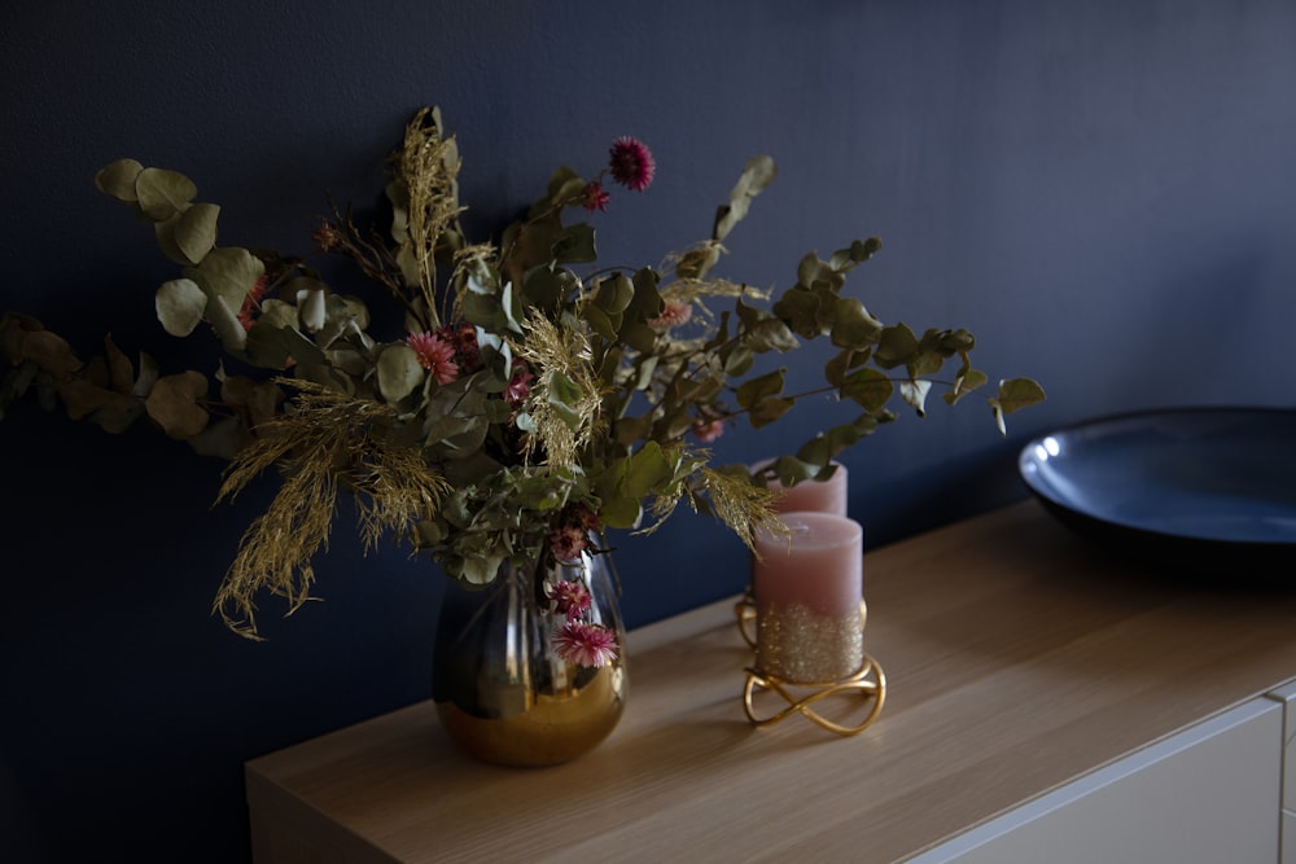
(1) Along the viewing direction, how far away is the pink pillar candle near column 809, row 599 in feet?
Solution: 4.4 feet
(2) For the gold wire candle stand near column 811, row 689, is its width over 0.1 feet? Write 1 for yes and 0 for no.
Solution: 1
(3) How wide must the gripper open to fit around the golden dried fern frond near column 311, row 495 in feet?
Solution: 0.3 feet
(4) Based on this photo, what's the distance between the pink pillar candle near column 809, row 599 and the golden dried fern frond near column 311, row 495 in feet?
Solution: 1.0 feet
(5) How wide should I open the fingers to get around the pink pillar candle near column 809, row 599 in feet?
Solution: 0.2 feet
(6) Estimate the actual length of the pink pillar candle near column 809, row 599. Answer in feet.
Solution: 0.3 feet
